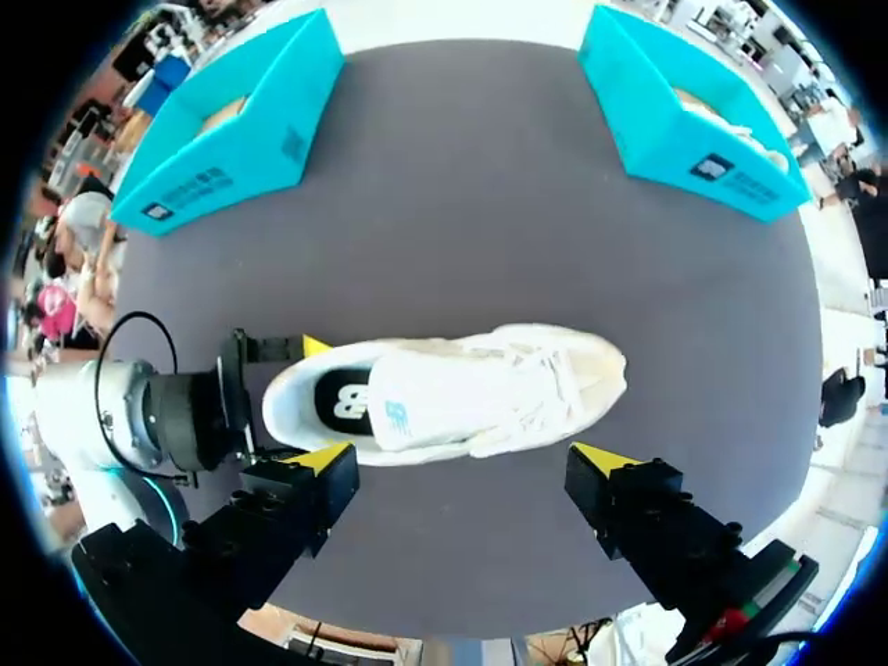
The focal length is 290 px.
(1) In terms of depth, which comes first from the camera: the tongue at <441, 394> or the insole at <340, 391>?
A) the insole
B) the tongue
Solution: B) the tongue
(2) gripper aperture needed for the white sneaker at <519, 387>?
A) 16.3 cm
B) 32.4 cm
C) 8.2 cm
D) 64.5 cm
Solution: C) 8.2 cm
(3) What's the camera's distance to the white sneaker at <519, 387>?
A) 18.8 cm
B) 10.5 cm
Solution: A) 18.8 cm
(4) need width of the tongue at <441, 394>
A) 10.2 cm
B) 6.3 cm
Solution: B) 6.3 cm
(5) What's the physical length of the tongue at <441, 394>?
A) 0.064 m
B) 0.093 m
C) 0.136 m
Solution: B) 0.093 m
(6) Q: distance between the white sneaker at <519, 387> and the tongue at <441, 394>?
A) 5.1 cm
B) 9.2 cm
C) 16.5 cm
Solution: A) 5.1 cm
